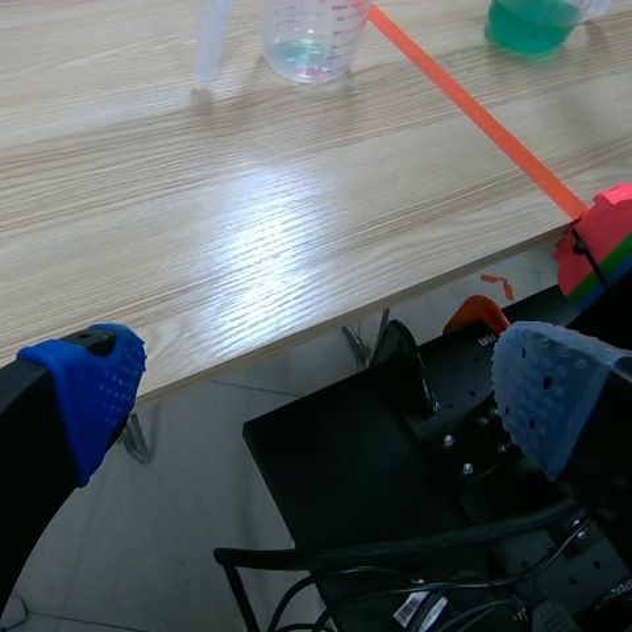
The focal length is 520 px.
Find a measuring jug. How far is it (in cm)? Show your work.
Position in the image: (310, 36)
Edges: (263, 41), (358, 41)
Apparent size = 358 - 263 = 95 px
Physical size ≈ 7.2 cm
Depth = focal length × physical size / apparent size = 520 × 7.2 / 95 = 39.4 cm
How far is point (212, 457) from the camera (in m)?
0.966
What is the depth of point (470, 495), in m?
0.471
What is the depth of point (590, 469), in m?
0.092
